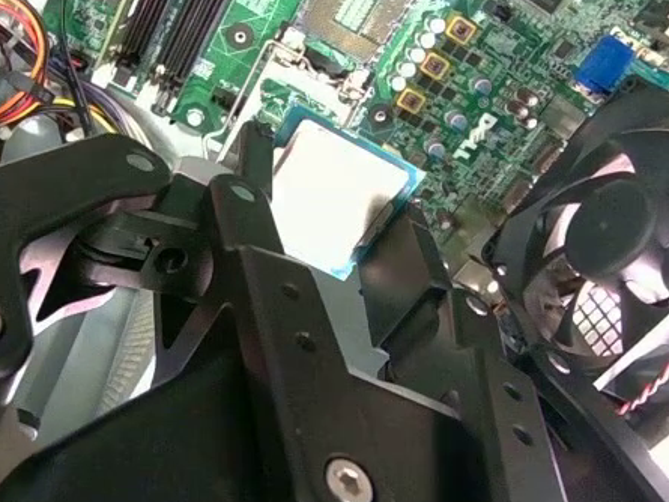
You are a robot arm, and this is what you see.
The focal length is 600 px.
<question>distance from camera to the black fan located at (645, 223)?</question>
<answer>Roughly 19.7 cm.</answer>
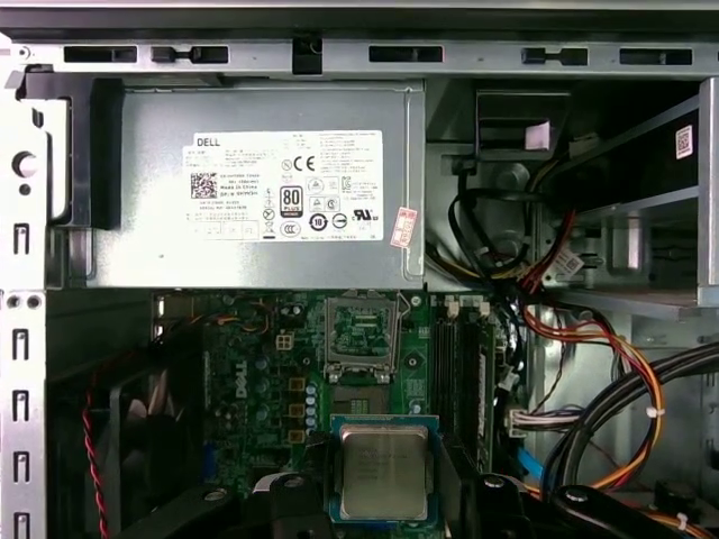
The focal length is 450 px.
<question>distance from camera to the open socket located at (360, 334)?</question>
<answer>Roughly 31.4 cm.</answer>
